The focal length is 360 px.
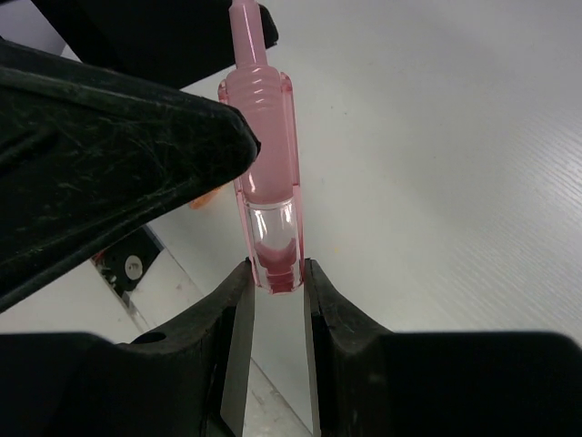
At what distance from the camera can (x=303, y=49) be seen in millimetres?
345

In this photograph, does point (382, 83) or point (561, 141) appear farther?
point (382, 83)

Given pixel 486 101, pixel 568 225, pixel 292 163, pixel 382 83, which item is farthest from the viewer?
pixel 382 83

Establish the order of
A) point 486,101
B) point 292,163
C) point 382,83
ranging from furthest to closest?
point 382,83, point 486,101, point 292,163

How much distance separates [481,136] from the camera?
27.2 cm

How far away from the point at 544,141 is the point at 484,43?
0.088m

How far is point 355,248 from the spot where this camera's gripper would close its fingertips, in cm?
17.7

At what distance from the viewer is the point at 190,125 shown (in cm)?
6.4

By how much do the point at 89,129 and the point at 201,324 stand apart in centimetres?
4.7

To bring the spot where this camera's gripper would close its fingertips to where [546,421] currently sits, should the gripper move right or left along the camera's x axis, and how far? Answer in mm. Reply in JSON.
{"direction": "right", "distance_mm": 26}

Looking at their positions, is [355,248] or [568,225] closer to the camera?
[568,225]

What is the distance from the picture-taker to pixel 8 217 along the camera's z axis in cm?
7.1

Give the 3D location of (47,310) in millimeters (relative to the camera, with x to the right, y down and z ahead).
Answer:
(-363, 133, 527)

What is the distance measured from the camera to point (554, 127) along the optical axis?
0.251 metres

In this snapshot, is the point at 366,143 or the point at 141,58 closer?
the point at 141,58

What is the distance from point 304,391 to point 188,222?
21.5cm

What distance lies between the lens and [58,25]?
135 mm

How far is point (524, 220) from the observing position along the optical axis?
0.258 m

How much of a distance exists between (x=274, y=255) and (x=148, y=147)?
77mm

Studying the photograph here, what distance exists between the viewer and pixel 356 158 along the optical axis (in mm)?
318

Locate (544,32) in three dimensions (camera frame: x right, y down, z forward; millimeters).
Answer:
(181, -136, 256)

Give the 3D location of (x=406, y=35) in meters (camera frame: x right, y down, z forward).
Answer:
(0.096, -0.156, 0.300)

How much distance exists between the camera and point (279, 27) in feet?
1.175

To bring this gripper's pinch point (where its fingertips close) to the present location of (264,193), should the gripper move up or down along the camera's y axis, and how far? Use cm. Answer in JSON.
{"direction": "up", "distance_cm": 2.9}

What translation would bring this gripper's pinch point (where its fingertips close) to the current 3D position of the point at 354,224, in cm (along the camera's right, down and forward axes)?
(5.9, -1.7, 16.8)

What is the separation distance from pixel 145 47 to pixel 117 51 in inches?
0.44
